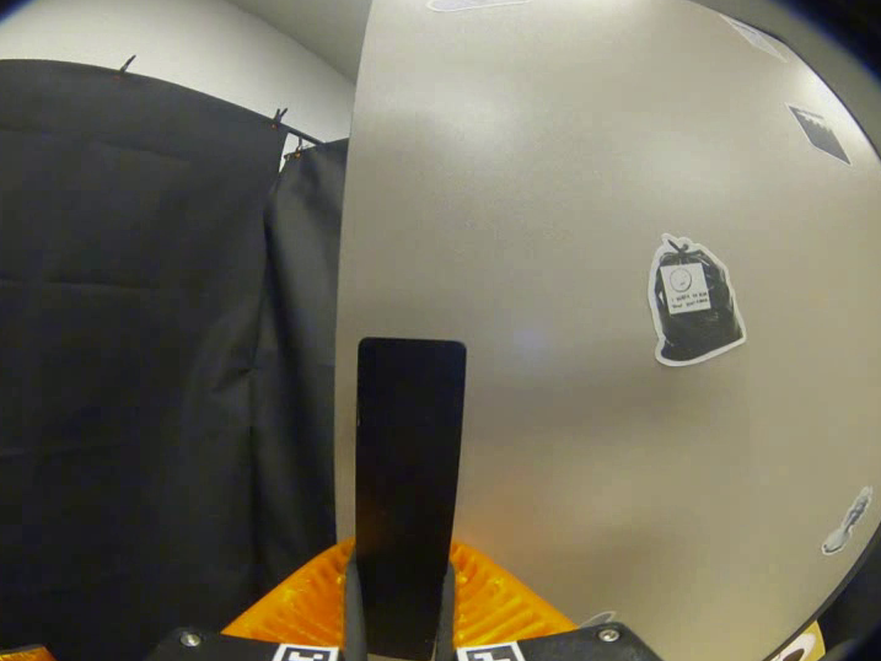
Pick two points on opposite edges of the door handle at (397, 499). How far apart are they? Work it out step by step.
True size: about 3.0 cm
Edge pixels: (355, 497), (456, 502)
Size in the image = sqrt((456 - 355)^2 + (502 - 497)^2) = 101 px
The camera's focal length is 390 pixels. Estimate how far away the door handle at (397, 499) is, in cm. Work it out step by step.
Depth = focal length * true size / size in the image = 390 * 3.0 / 101 = 11.6 cm
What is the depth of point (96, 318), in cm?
60.4
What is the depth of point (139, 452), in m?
0.627
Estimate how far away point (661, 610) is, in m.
0.119
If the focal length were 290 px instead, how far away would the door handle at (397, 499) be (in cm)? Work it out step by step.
Depth = focal length * true size / size in the image = 290 * 3.0 / 101 = 8.6 cm
